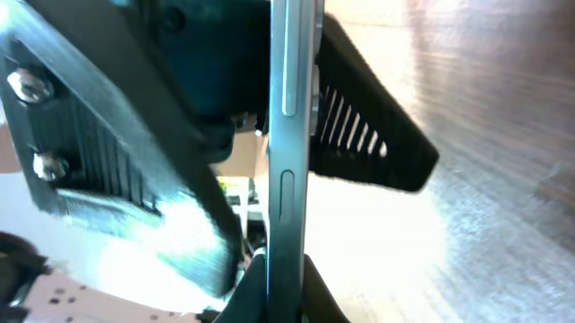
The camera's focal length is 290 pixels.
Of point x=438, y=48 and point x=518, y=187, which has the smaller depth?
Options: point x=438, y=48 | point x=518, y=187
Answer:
point x=518, y=187
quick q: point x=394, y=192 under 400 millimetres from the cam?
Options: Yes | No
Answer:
Yes
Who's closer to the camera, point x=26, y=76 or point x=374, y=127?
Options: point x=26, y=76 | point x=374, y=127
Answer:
point x=26, y=76
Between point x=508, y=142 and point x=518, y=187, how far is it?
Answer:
19 millimetres.
